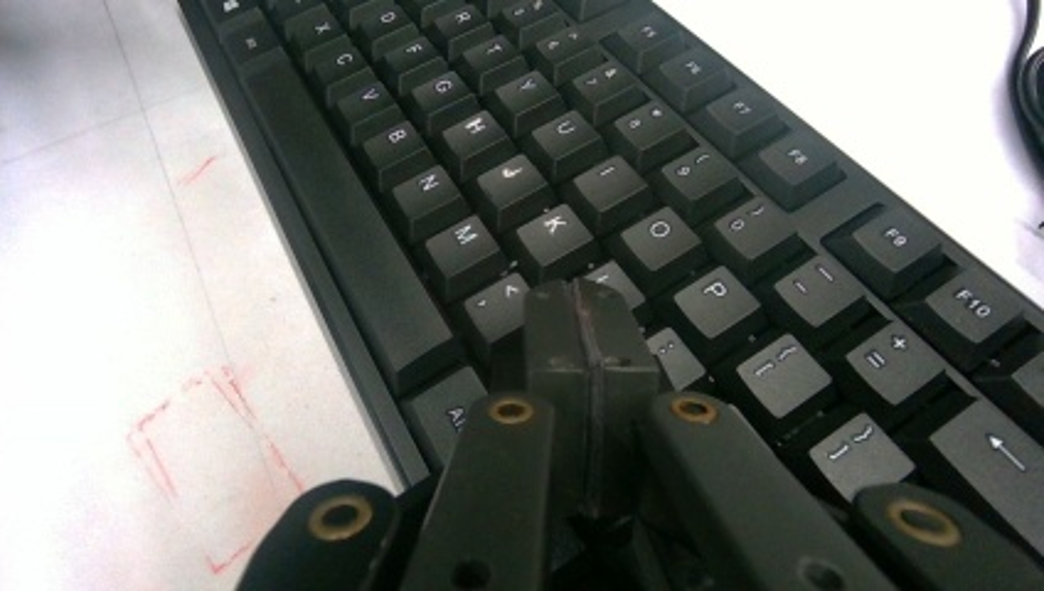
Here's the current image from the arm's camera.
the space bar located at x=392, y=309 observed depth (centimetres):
11.9
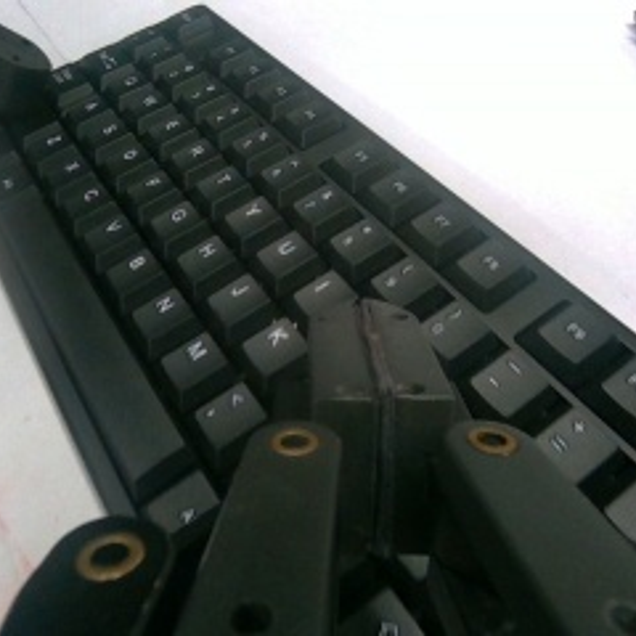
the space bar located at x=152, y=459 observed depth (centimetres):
13.4
